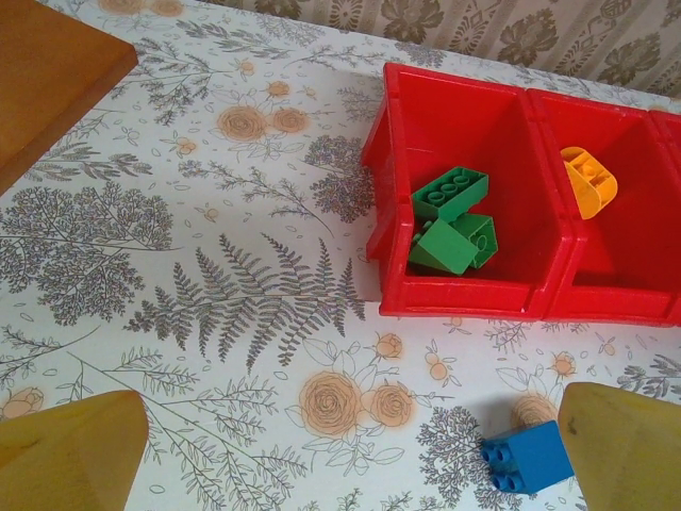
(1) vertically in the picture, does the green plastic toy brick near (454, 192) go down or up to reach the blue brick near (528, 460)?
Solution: Down.
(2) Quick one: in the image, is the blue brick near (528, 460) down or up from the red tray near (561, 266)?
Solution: Down.
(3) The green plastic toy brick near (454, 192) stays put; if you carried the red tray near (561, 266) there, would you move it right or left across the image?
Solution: Left.
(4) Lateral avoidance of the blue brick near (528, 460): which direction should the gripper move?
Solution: Left.
